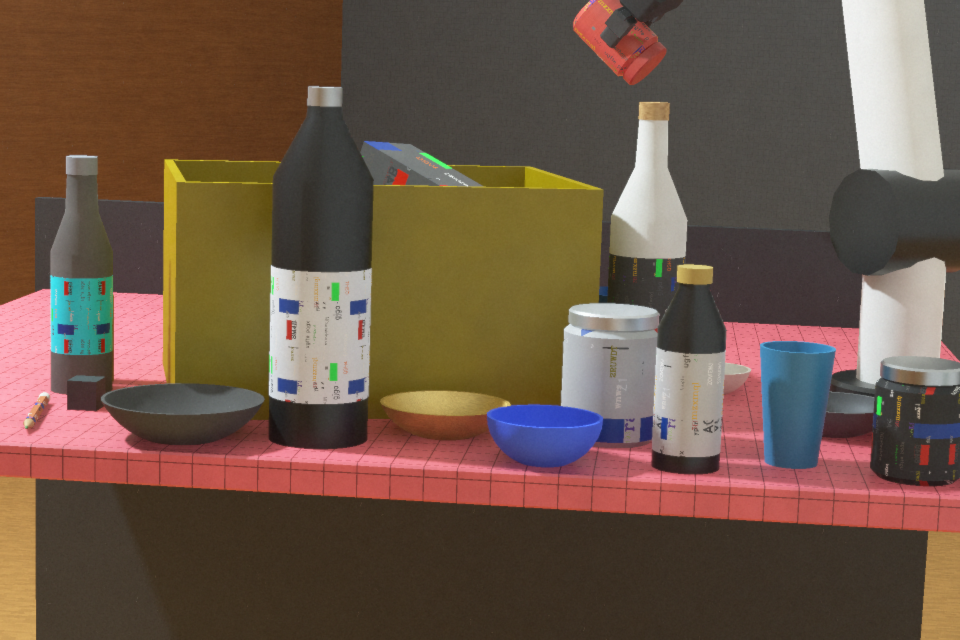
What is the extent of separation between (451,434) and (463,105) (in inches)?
176.98

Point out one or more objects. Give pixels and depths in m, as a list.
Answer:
- jar (612, 369): 1.638 m
- cup (794, 401): 1.582 m

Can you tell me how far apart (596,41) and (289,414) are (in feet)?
2.65

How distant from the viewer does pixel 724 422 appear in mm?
1785

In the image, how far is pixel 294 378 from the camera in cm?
160.4

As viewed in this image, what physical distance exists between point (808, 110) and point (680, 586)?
3.07 metres

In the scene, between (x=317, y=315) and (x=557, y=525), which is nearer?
(x=317, y=315)

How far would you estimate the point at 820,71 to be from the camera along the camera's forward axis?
17.402 ft

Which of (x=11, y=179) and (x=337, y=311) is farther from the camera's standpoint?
(x=11, y=179)

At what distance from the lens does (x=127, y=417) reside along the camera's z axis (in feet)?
5.19

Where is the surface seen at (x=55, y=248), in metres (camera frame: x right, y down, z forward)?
(-0.412, -0.069, 1.801)

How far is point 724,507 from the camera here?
60.42 inches

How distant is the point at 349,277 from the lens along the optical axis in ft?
5.24

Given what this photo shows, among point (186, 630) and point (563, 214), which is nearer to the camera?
point (563, 214)

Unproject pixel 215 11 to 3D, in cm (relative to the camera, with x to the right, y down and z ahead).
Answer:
(-83.4, -97.3, 584.4)

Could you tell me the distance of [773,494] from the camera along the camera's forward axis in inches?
60.19

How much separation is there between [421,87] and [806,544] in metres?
3.89

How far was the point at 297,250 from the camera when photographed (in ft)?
5.21
